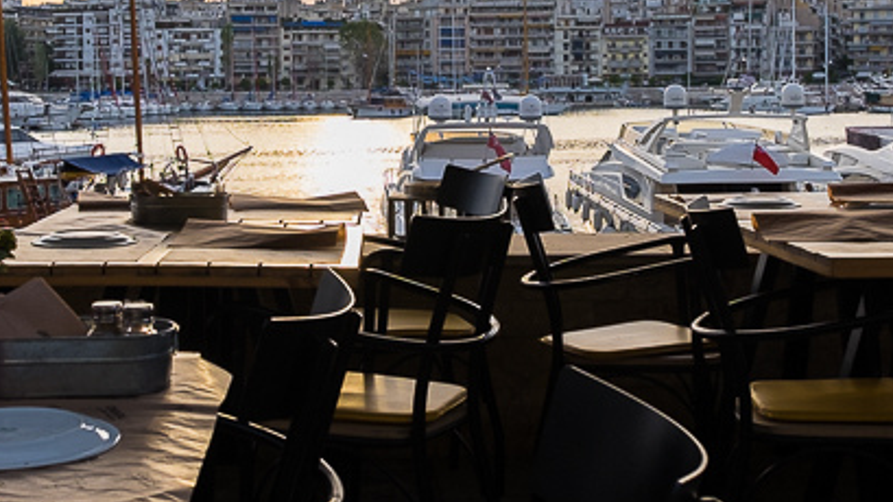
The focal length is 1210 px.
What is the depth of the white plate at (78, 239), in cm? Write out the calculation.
Edge pixels: (36, 238), (136, 238)
True size ≈ 23.1 cm
Size in the image = 136 − 36 = 100 px
Depth = focal length × true size ÷ size in the image = 1210 × 23.1 ÷ 100 = 279.5 cm
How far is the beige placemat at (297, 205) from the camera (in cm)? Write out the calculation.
Edge pixels: (229, 197), (367, 207)
True size ≈ 39.4 cm
Size in the image = √((367 − 229)² + (207 − 197)²) = 138 px
Depth = focal length × true size ÷ size in the image = 1210 × 39.4 ÷ 138 = 345.5 cm
